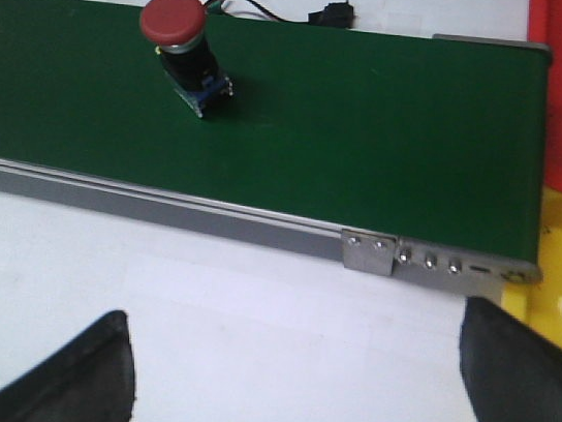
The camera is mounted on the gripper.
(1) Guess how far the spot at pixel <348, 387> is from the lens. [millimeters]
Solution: 331 mm or so.
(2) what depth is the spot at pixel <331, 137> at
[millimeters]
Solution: Depth: 327 mm.
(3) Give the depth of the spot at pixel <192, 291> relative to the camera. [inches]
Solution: About 14.7 in.
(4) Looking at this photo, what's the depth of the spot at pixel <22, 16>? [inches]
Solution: 16.1 in from the camera.
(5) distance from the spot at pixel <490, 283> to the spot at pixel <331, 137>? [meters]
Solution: My estimate is 0.148 m.
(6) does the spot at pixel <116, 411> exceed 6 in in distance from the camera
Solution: No
